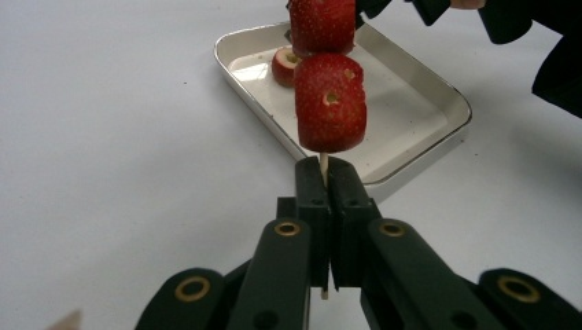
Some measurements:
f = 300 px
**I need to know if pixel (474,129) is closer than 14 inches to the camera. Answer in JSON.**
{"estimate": true}

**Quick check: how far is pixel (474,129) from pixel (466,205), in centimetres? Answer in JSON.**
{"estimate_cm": 8.1}

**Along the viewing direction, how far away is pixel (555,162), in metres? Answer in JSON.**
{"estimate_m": 0.228}

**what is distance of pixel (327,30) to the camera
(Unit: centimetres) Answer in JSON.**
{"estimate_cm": 9.0}

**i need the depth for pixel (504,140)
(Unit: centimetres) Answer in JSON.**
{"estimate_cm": 23.3}

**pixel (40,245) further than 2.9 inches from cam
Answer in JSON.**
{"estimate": true}

